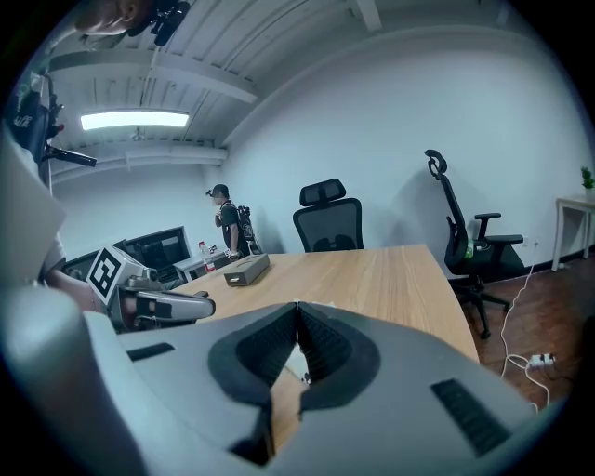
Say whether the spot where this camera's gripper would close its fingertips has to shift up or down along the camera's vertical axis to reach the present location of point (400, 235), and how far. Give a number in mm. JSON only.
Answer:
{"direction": "up", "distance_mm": 55}

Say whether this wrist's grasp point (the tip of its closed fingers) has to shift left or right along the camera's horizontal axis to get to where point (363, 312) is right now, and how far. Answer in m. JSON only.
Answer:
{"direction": "right", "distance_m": 0.155}

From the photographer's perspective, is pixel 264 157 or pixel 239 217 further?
pixel 264 157

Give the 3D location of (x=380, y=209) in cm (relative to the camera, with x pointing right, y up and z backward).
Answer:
(80.1, 25.0, -121.3)

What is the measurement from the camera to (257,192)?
2059mm

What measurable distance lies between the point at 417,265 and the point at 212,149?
3.010 meters

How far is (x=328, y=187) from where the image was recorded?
104.9 cm

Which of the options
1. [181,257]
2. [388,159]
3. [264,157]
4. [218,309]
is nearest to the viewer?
[218,309]

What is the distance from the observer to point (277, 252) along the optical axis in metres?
2.125

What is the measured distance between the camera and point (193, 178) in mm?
2277

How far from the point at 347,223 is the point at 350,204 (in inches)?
5.71

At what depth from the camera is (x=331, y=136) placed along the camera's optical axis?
126.1 cm

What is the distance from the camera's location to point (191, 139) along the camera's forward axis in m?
2.046

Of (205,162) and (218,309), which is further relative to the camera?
(205,162)

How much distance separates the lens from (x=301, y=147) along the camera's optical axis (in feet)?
4.843

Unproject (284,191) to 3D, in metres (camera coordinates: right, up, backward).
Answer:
(-0.164, 0.574, -1.787)

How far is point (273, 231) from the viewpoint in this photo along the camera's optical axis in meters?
2.064

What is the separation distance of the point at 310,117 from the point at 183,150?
6.422 ft

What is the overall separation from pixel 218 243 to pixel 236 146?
1.832 m

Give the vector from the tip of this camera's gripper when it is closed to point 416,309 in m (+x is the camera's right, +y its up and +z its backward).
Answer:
(0.254, -0.099, -0.113)

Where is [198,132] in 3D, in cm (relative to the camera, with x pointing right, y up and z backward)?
(-181.1, 191.1, -193.0)

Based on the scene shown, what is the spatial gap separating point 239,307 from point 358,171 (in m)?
1.428

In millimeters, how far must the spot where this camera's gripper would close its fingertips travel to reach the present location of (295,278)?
447

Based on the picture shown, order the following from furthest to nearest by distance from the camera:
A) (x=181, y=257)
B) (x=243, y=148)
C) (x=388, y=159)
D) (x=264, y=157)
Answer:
(x=181, y=257)
(x=243, y=148)
(x=264, y=157)
(x=388, y=159)

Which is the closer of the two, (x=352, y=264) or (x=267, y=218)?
(x=352, y=264)

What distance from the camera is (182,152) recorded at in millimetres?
1655

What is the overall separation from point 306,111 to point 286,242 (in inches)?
66.13
